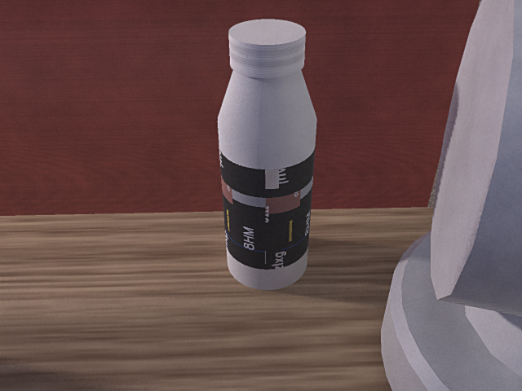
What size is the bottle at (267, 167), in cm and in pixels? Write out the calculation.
Actual size ≈ 12.9 cm
Edge pixels: (267, 19), (267, 289)
Size in pixels = 289 - 19 = 270 px
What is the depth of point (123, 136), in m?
0.620
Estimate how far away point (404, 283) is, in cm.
20.3
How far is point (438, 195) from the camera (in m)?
0.195
